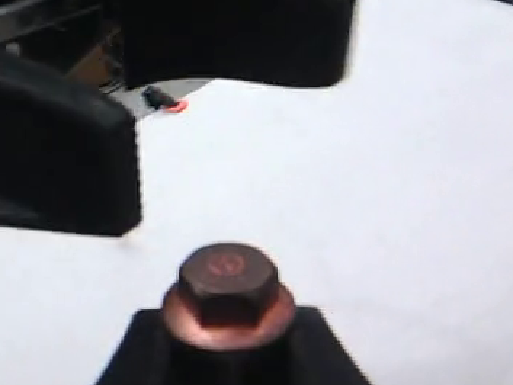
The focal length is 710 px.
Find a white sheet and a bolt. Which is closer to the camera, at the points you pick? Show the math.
White sheet: at (471, 201), depth ≈ 48.4 cm
Bolt: at (230, 281), depth ≈ 10.2 cm
Depths: 10.2 < 48.4
Closer to the camera: bolt
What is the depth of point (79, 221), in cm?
11.9
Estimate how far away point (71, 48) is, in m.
0.194
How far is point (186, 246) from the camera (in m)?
0.540
